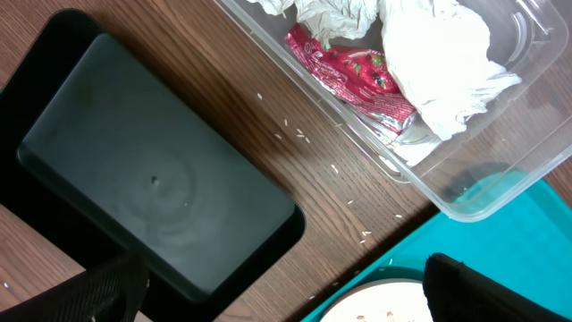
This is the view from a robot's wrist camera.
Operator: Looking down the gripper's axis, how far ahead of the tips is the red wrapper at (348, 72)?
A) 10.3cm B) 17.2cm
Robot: B) 17.2cm
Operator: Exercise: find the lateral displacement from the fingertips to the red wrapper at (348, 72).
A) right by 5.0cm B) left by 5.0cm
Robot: A) right by 5.0cm
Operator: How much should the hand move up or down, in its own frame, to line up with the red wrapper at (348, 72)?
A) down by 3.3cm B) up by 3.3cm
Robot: B) up by 3.3cm
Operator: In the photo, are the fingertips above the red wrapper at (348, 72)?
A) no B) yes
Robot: A) no
